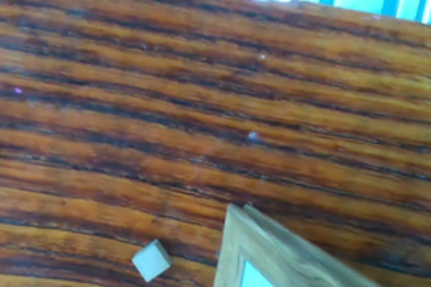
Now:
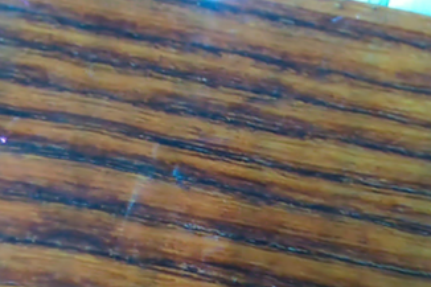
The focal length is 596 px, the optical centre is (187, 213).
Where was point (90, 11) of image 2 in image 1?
[127, 13]
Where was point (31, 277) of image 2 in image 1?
[88, 192]
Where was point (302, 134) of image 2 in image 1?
[271, 96]
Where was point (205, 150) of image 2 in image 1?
[204, 107]
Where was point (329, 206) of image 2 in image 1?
[290, 147]
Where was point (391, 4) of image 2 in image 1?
[336, 3]
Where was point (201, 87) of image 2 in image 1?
[202, 64]
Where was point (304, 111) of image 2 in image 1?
[273, 80]
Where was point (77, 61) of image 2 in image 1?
[119, 47]
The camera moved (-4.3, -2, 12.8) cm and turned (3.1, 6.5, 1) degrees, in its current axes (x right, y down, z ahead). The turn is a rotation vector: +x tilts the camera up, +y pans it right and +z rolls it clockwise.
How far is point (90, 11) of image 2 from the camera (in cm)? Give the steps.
In image 1: (127, 13)
Lens distortion: small
Corrected for the turn = (127, 13) rotated by (-3.1, -6.5, -1) degrees = (56, 47)
Disparity in y = 47 − 11 = 36 px
Pixels from centre = 47 − 213 = -166 px
Depth = (focal length × move down − pixels from centre × move ahead) / disparity = (596 × (-2) − (-166) × 12.8) / 36 = (-1192 − (-2124.8)) / 36 = 932.8 / 36 = 25.9 cm
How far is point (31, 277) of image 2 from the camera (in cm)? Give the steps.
In image 1: (88, 192)
Lens distortion: small
Corrected for the turn = (88, 192) rotated by (-3.1, -6.5, -1) degrees = (17, 227)
Disparity in y = 227 − 277 = -50 px
Pixels from centre = 227 − 213 = 14 px
Depth = (focal length × move down − pixels from centre × move ahead) / disparity = (596 × (-2) − 14 × 12.8) / (-50) = (-1192 − 179.2) / (-50) = -1371.2 / (-50) = 27.4 cm
